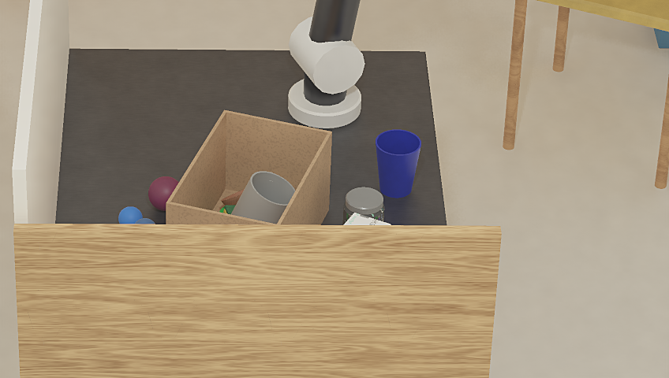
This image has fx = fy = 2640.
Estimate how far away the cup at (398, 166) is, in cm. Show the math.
Actual size ≈ 12.3 cm
Endpoints: (398, 129), (398, 197)
Size in the image = 197 - 129 = 68 px
Depth = focal length × actual size / size in the image = 2640 × 12.3 / 68 = 477.5 cm
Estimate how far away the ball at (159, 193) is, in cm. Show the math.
Actual size ≈ 5.9 cm
Endpoints: (154, 206), (167, 176)
Size in the image = √((167 - 154)² + (206 - 176)²) = 33 px
Depth = focal length × actual size / size in the image = 2640 × 5.9 / 33 = 472.0 cm
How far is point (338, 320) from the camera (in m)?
4.027
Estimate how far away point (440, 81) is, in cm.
656.2
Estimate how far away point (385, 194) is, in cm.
477.1
